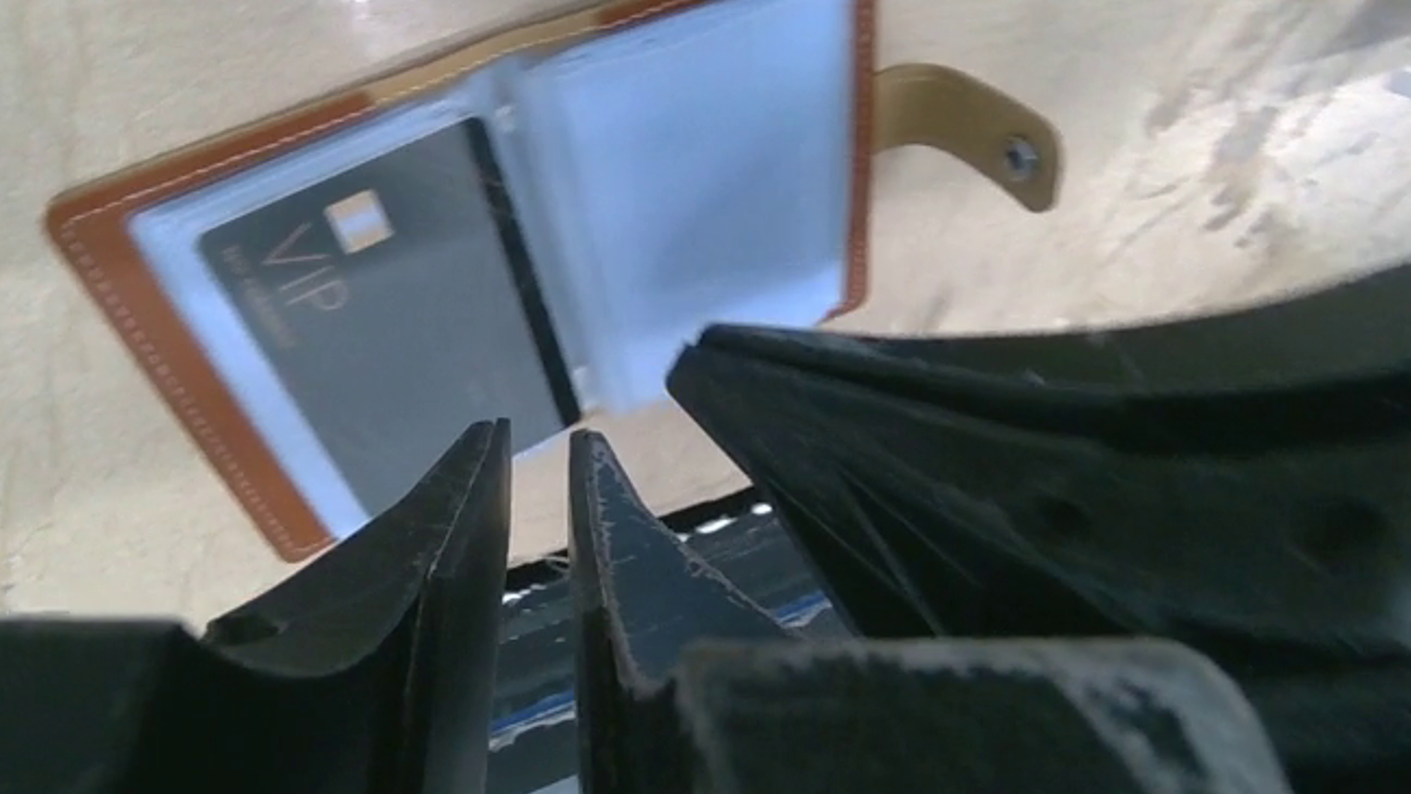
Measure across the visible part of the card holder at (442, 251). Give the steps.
Physical size ≈ 15.6 cm
Opposite edges: (156, 387), (871, 67)
Size in the image = √((871 − 156)² + (387 − 67)²) = 783 px
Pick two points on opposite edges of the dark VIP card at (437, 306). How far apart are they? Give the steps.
Physical size ≈ 5.3 cm
Opposite edges: (280, 376), (531, 266)
Size in the image = √((531 − 280)² + (376 − 266)²) = 274 px
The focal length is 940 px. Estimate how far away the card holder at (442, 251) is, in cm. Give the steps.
Distance = focal length × physical size / size in the image = 940 × 15.6 / 783 = 18.7 cm
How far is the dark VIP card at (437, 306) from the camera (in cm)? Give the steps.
Distance = focal length × physical size / size in the image = 940 × 5.3 / 274 = 18.2 cm
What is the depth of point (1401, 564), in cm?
8.8
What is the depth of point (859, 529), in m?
0.162
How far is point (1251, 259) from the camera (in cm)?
33.2
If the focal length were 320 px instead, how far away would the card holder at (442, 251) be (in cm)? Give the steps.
Distance = focal length × physical size / size in the image = 320 × 15.6 / 783 = 6.4 cm
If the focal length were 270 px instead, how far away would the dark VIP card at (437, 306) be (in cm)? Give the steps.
Distance = focal length × physical size / size in the image = 270 × 5.3 / 274 = 5.2 cm
